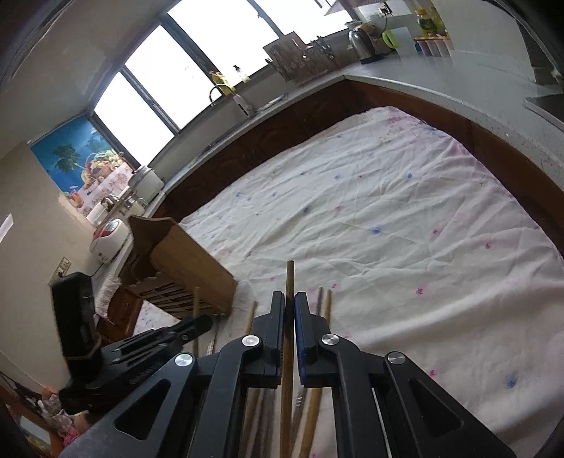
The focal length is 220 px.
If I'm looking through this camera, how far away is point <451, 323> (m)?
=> 0.129
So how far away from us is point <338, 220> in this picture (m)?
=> 0.283
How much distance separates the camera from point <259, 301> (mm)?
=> 272
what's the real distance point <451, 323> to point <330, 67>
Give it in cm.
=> 158.6
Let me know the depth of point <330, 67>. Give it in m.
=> 1.100
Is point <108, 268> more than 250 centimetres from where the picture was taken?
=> no
